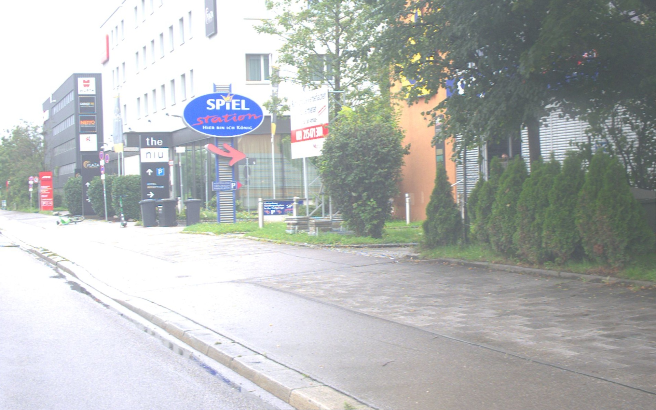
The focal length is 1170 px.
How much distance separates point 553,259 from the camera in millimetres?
15134

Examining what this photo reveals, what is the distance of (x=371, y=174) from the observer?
24404 mm

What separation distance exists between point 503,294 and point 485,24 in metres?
4.87

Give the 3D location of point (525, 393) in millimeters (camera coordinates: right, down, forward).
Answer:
(1359, 1298, 7951)

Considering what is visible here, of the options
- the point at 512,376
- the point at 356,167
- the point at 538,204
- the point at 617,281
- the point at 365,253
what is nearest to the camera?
the point at 512,376

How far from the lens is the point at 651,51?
58.5 feet

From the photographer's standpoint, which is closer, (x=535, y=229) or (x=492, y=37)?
(x=535, y=229)

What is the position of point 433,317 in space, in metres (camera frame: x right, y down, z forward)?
(1.11, 1.21, 12.17)

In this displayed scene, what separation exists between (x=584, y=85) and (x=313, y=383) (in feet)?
36.7

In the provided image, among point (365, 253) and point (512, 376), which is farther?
point (365, 253)

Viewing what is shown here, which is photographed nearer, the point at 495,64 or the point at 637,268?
the point at 637,268

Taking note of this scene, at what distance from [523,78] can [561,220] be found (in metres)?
4.20

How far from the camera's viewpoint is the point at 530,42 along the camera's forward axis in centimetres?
1836

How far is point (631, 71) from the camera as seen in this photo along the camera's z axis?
731 inches

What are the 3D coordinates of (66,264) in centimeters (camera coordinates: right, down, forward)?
(-583, 143, 2633)

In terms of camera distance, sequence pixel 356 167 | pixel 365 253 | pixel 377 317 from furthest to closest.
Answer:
1. pixel 356 167
2. pixel 365 253
3. pixel 377 317

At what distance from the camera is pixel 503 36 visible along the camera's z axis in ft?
56.7

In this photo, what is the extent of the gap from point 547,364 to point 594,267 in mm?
5670

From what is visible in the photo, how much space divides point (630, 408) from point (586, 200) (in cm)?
749

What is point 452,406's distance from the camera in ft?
24.9

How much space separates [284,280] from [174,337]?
5.08 m

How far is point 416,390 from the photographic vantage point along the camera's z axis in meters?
8.21

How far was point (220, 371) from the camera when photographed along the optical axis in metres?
10.2
